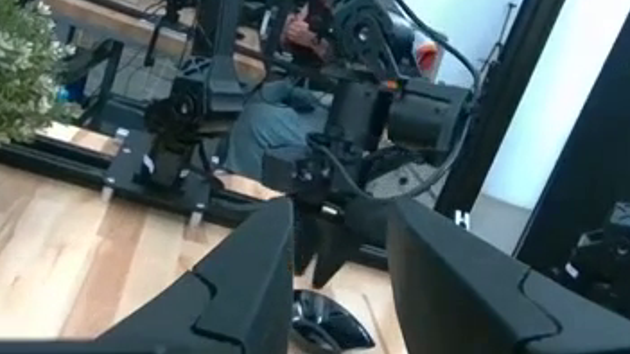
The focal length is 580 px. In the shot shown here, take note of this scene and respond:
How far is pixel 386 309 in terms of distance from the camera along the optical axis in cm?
66.8

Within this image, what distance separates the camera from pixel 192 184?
0.708 m

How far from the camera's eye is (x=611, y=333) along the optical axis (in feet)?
0.205

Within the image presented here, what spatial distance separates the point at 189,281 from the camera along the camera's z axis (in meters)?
0.073

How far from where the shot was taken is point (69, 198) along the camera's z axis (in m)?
0.635

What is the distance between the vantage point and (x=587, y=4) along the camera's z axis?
3.186 m

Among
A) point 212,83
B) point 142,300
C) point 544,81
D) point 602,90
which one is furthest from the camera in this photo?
point 544,81

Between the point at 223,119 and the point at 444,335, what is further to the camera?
the point at 223,119

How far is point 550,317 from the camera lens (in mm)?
66

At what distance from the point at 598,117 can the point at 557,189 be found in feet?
1.177

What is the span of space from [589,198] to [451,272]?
2.588m

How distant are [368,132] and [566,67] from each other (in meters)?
3.112

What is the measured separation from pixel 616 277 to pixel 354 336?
42.4 centimetres

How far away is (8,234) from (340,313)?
0.321 meters

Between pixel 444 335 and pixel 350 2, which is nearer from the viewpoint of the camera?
pixel 444 335

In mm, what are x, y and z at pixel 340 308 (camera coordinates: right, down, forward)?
(24, 127, 584)

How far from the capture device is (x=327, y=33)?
1.776 ft

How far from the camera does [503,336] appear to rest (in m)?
0.064

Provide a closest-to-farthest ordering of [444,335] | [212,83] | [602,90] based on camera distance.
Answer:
[444,335]
[212,83]
[602,90]

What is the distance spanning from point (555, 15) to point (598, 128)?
6.646ft

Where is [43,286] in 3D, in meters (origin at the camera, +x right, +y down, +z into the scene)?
(-0.228, 0.092, 0.488)

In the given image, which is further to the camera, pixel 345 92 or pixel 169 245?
pixel 169 245

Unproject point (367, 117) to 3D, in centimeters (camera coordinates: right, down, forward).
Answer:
(4.6, -5.4, 52.0)
